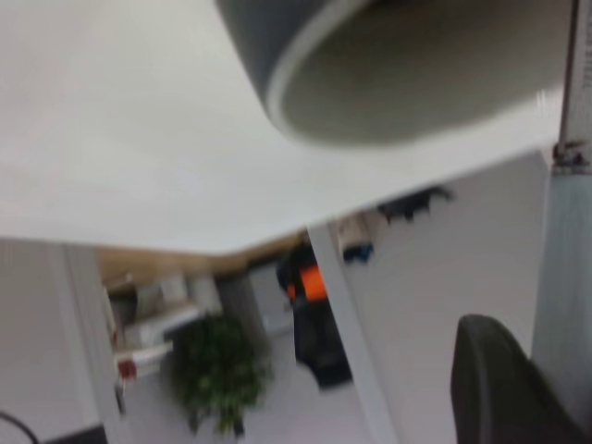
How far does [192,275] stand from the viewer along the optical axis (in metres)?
6.772

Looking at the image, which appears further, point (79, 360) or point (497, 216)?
point (79, 360)

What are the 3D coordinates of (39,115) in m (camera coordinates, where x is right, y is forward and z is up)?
(-0.116, 0.252, 0.050)

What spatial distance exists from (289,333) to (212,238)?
6.580 meters

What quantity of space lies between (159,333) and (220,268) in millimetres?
1057

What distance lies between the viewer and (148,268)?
5.765 metres

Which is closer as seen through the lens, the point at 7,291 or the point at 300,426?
the point at 7,291

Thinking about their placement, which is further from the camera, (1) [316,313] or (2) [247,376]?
(2) [247,376]

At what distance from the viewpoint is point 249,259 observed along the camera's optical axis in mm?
6815

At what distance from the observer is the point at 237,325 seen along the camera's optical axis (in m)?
7.338

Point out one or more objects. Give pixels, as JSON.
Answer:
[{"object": "spoon", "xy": [562, 268]}]

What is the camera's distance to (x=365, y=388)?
1.648 metres

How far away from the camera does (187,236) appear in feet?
1.807

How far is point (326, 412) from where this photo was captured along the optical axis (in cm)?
694.2

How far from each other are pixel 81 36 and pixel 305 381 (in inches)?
279.11

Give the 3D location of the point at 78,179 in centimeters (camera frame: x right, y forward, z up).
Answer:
(-13.2, 33.6, 2.9)

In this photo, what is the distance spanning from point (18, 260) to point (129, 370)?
3.639 feet

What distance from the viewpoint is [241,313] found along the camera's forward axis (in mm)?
7313
